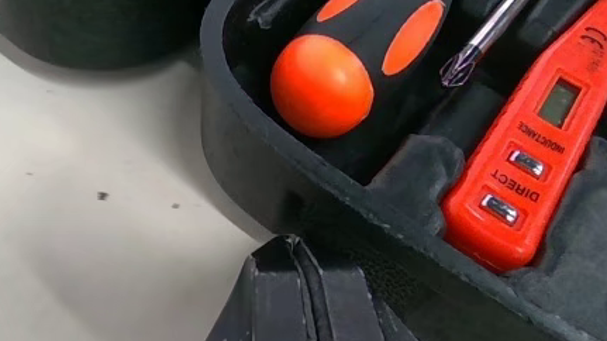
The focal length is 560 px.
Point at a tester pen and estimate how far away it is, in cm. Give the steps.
Pixel: (537, 134)
Edges: (504, 105), (586, 144)
Apparent size = √((586 − 504)² + (144 − 105)²) = 91 px
Real size ≈ 1.8 cm
Distance from the camera = focal length × real size / apparent size = 560 × 1.8 / 91 = 11.1 cm
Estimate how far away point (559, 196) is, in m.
0.105
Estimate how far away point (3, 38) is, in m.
0.126
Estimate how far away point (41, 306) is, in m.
0.098
